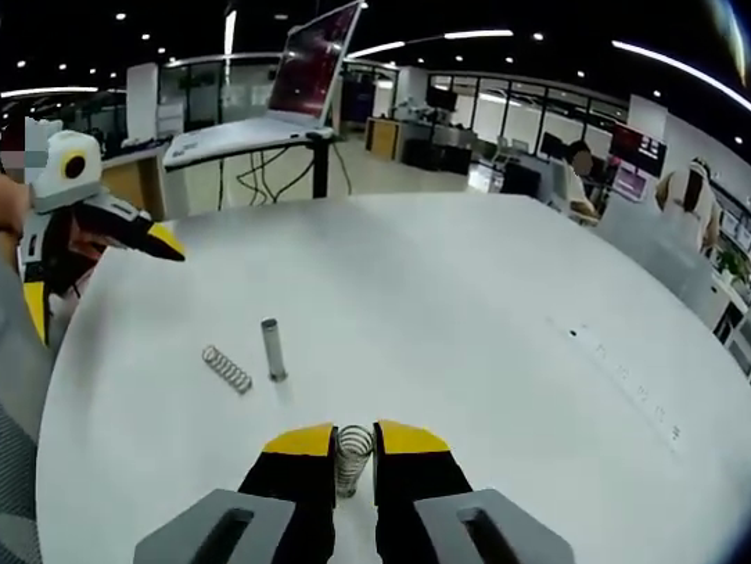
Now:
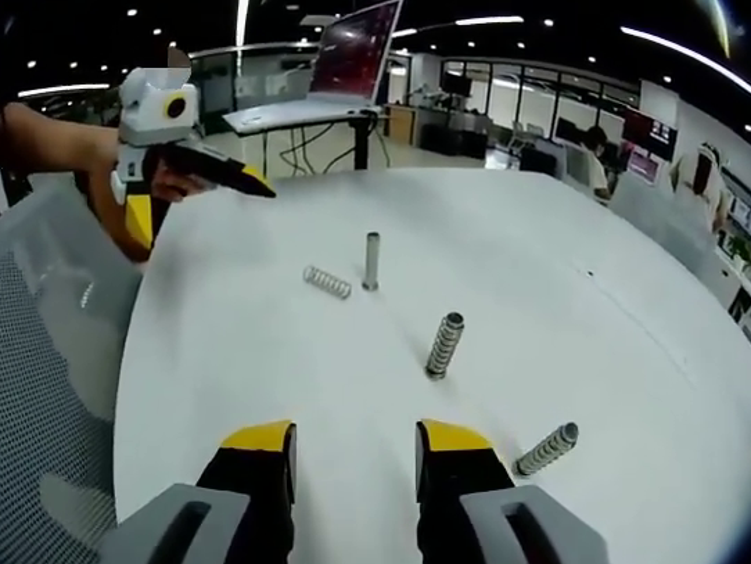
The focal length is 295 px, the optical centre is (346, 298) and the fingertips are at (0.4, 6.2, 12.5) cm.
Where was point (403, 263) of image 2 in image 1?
[337, 327]
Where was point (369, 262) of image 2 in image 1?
[270, 353]
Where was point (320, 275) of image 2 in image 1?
[221, 359]
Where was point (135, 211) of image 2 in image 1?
[27, 300]
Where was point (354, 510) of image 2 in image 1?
out of view
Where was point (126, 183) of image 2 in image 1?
[26, 264]
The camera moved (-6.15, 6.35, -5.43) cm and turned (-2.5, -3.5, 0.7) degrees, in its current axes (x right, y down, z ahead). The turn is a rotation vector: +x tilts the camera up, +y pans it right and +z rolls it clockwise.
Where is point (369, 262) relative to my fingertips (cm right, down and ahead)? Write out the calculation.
Match in image 1: (270, 353)
Lens distortion: small
With the camera's turn undone = (270, 353) rotated by (2.5, 3.5, -0.7) degrees = (290, 340)
Parallax in x = 290 − 369 = -79 px
Pixels from centre = 290 − 346 = -56 px
Depth = (focal length × move right − pixels from centre × move ahead) ÷ parallax = (295 × (-6.15) − (-56) × (-5.43)) ÷ (-79) = (-1814.25 − 304.08) ÷ (-79) = -2118.33 ÷ (-79) = 26.8 cm
Right of the camera = (x − centre x) × depth ÷ focal length = (369 − 346) × 26.8 ÷ 295 = 2.1 cm
Down from the camera = (y − centre y) × depth ÷ focal length = (262 − 298) × 26.8 ÷ 295 = -3.3 cm
Offset = (right, down, depth) − fingertips = (2.1, -3.3, 26.8) − (0.4, 6.2, 12.5) = (1.7, -9.5, 14.3) cm
Between the fingers? no
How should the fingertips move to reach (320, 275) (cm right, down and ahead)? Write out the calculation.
Match in image 1: (221, 359)
Lens distortion: too large to triangulate
Estimated depth ≈ 29.2 cm
Right of the camera = (x − centre x) × depth ÷ focal length = (320 − 346) × 29.2 ÷ 295 = -2.6 cm
Down from the camera = (y − centre y) × depth ÷ focal length = (275 − 298) × 29.2 ÷ 295 = -2.3 cm
Offset = (right, down, depth) − fingertips = (-2.6, -2.3, 29.2) − (0.4, 6.2, 12.5) = (-3.0, -8.5, 16.7) cm
Between the fingers? no
